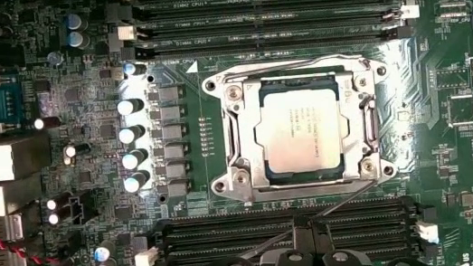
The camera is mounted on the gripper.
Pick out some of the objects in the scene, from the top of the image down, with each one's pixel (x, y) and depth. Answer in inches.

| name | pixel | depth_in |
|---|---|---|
| silver cylindrical capacitor | [74, 22] | 7.2 |
| silver cylindrical capacitor | [75, 39] | 7.2 |
| black RAM slot | [186, 49] | 7.6 |
| silver cylindrical capacitor | [128, 68] | 7.3 |
| silver cylindrical capacitor | [127, 107] | 7.3 |
| silver cylindrical capacitor | [51, 122] | 7.3 |
| metal CPU socket bracket | [292, 129] | 7.5 |
| silver cylindrical capacitor | [127, 136] | 7.3 |
| silver cylindrical capacitor | [70, 151] | 7.1 |
| silver cylindrical capacitor | [132, 159] | 7.3 |
| silver cylindrical capacitor | [136, 182] | 7.4 |
| silver cylindrical capacitor | [61, 200] | 7.3 |
| silver cylindrical capacitor | [63, 213] | 7.3 |
| black RAM slot | [231, 221] | 7.7 |
| silver cylindrical capacitor | [107, 249] | 7.4 |

